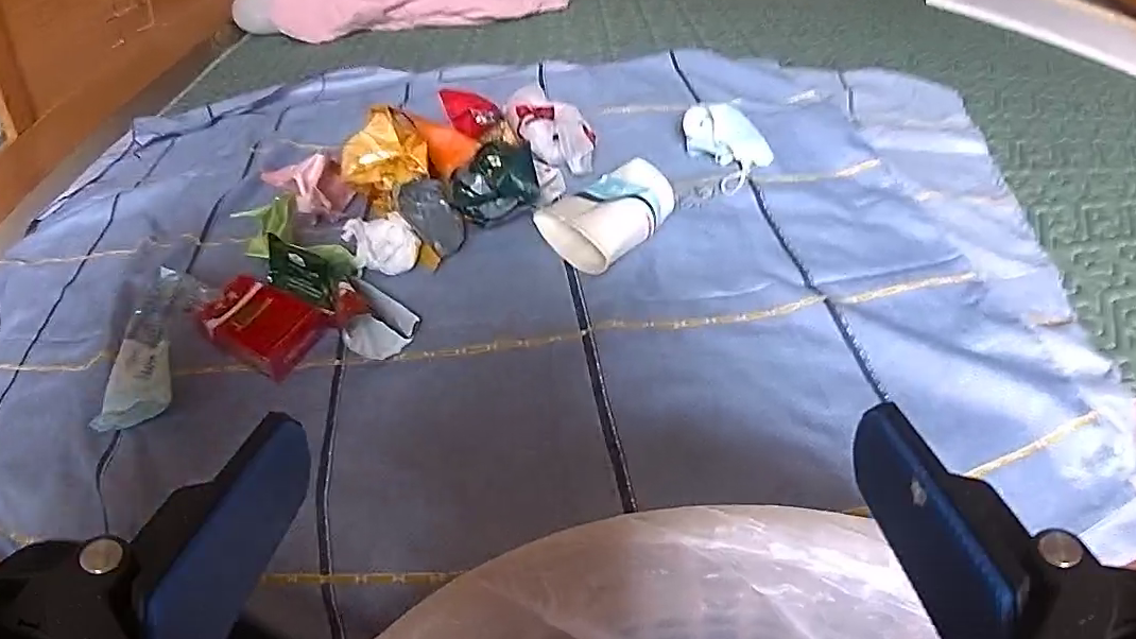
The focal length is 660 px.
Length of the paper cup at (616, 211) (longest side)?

~10 cm

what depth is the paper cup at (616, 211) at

~46 cm

